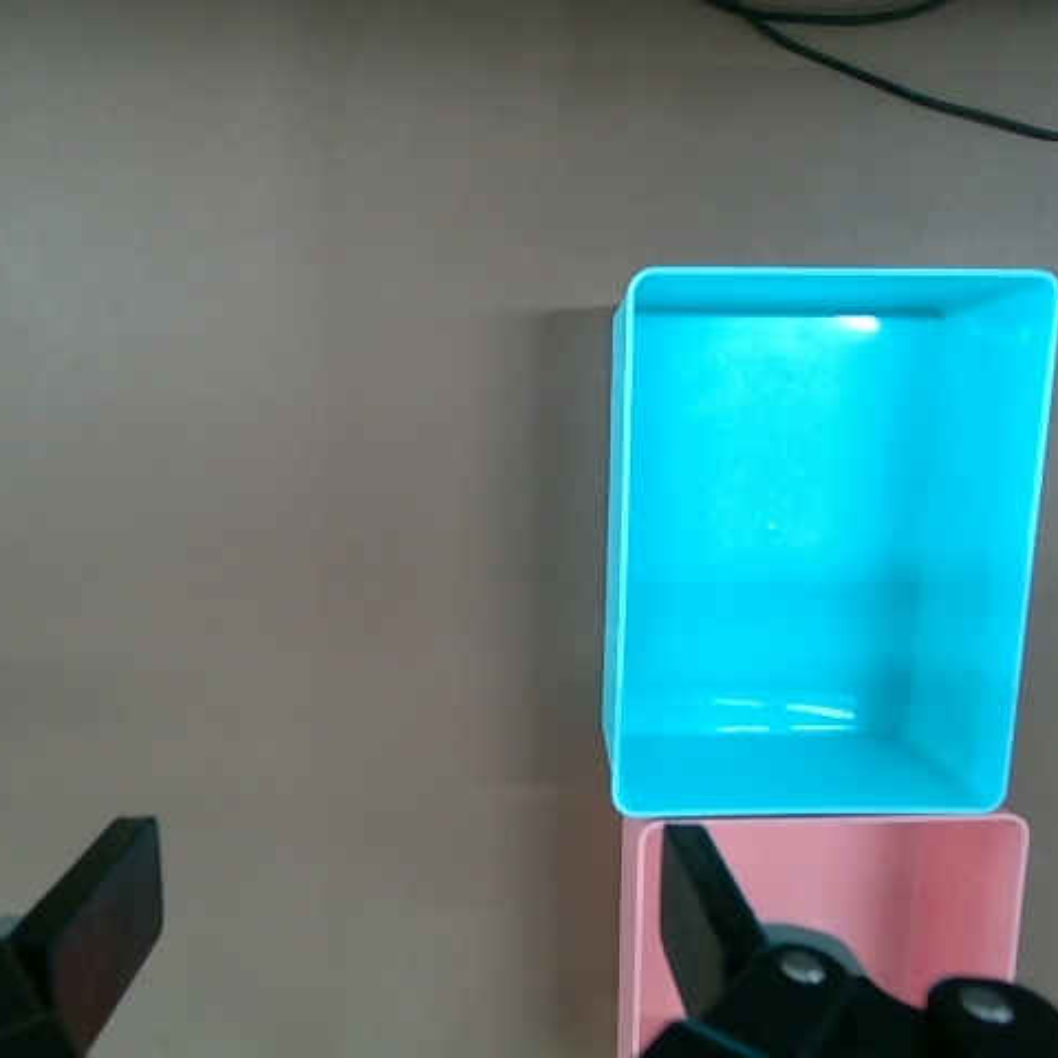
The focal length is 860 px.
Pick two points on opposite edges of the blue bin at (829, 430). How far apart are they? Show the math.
Physical size ~ 24.4 cm
Opposite edges: (610, 537), (1031, 550)
Size in the image = sqrt((1031 - 610)**2 + (550 - 537)**2) = 421 px
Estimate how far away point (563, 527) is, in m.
0.584
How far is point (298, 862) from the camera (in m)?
0.618
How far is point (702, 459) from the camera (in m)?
0.577
